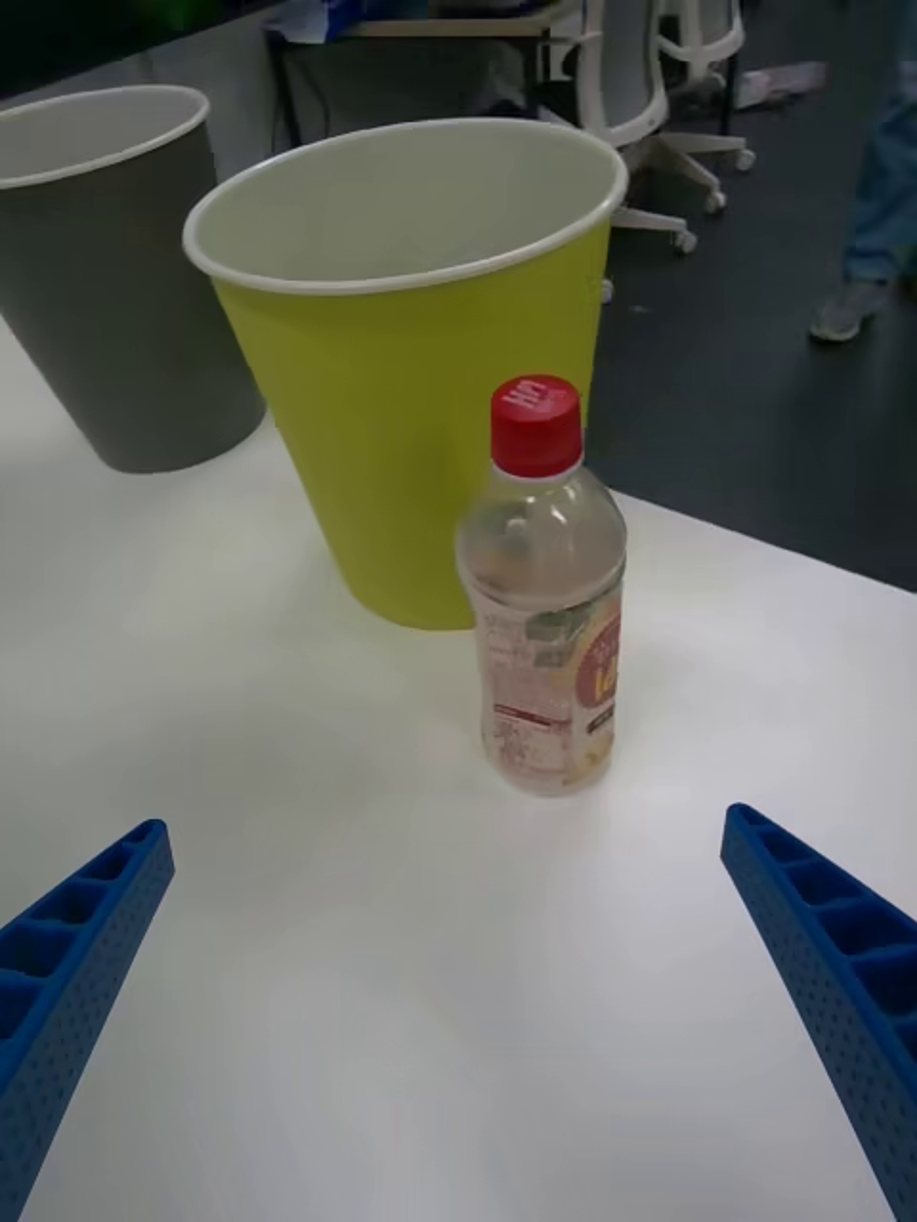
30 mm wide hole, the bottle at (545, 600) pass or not nope
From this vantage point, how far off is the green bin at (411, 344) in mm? 306
